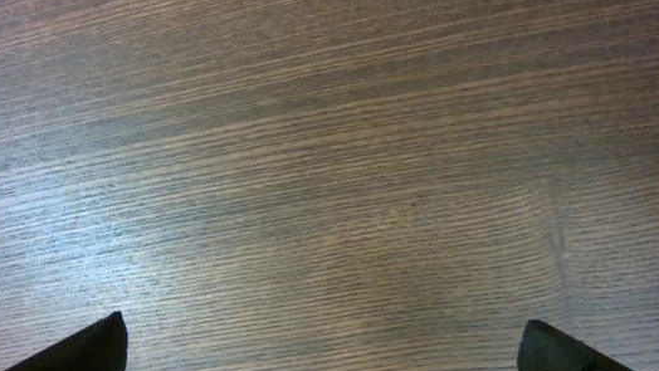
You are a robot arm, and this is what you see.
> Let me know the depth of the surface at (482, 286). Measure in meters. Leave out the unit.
0.163
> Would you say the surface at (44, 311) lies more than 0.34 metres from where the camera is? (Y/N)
N
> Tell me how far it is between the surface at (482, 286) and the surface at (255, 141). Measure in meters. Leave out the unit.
0.110
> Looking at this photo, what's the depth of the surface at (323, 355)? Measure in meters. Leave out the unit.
0.165
